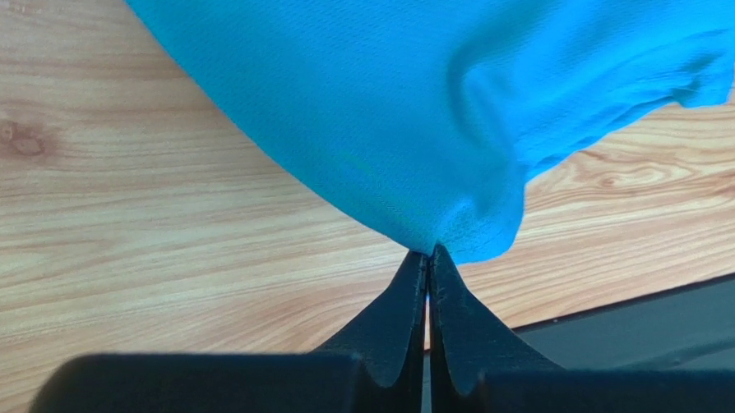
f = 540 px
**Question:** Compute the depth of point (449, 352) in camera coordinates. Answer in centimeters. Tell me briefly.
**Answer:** The distance from the camera to point (449, 352) is 7.6 centimeters.

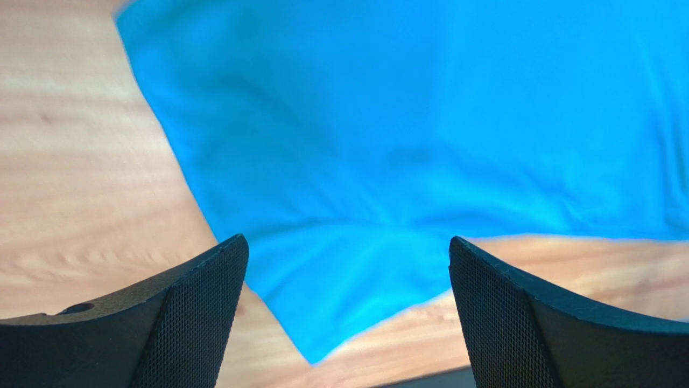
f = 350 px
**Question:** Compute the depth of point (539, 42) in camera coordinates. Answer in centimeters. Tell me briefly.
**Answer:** The distance from the camera to point (539, 42) is 23.6 centimeters.

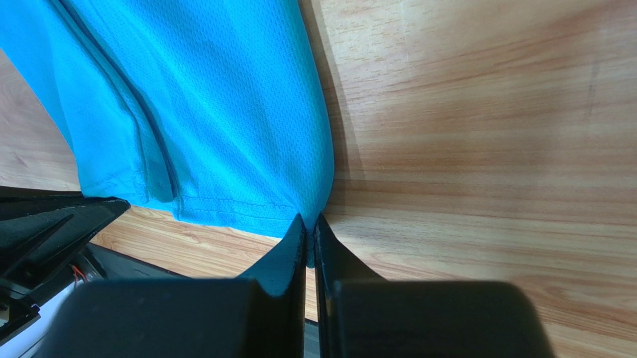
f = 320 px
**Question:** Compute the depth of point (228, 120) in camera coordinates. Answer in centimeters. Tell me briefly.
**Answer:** The distance from the camera to point (228, 120) is 13.4 centimeters.

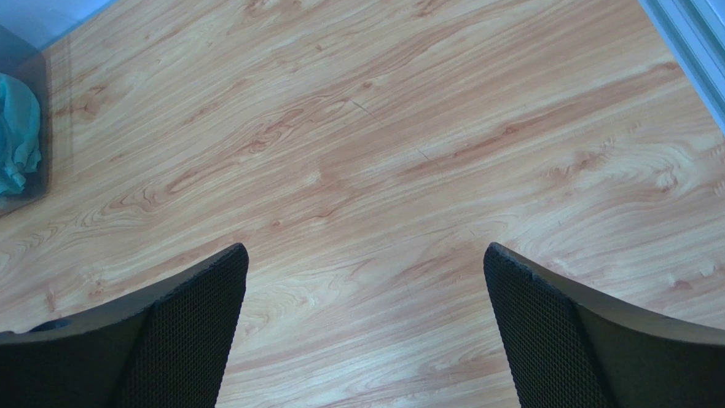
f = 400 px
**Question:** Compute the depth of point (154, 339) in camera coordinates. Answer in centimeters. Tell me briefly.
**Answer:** The distance from the camera to point (154, 339) is 8.4 centimeters.

